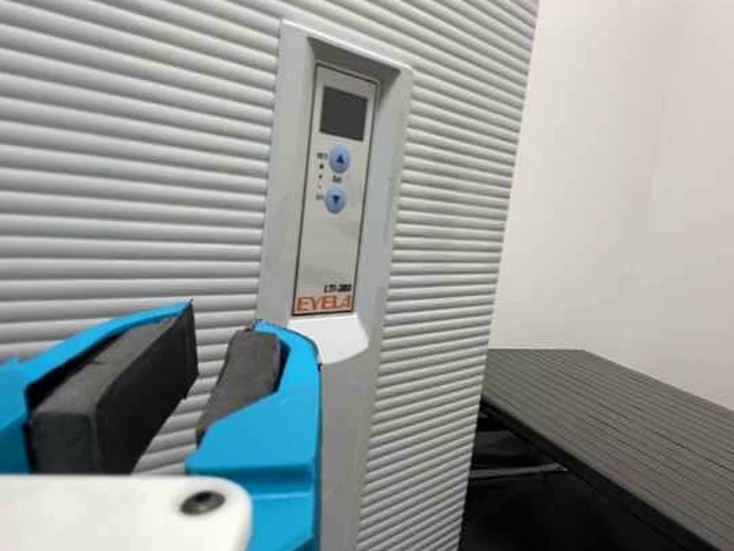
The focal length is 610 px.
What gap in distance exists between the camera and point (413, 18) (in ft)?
0.977

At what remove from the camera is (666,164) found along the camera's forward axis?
85.9 centimetres

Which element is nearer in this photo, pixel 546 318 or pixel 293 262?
pixel 293 262

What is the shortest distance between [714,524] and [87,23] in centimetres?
37.3

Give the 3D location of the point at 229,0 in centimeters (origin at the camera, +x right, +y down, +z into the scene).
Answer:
(-5.2, -10.5, 23.7)

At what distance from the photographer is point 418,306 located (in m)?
0.340

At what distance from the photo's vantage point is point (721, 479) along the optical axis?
1.248 feet

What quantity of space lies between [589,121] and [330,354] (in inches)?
22.75

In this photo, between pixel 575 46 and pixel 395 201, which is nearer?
pixel 395 201

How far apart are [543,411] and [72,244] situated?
1.191 feet

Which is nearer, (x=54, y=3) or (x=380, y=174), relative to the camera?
(x=54, y=3)

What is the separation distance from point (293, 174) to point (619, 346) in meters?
0.704

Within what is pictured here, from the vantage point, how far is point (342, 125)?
284 mm

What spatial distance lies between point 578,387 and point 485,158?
27.1 centimetres

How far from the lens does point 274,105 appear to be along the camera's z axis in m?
0.256

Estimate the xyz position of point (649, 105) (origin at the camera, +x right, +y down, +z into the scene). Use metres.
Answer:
(0.367, -0.221, 0.790)

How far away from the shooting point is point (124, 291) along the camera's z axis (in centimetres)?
23.0

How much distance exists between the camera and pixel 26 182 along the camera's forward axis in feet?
0.671

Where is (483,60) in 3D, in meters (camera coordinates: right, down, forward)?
(0.064, -0.119, 0.338)

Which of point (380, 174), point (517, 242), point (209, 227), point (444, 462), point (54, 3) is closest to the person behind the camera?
point (54, 3)

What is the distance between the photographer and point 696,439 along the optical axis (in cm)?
44.6

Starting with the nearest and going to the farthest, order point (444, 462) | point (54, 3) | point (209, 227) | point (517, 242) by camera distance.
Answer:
point (54, 3) → point (209, 227) → point (444, 462) → point (517, 242)

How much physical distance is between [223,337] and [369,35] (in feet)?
0.495
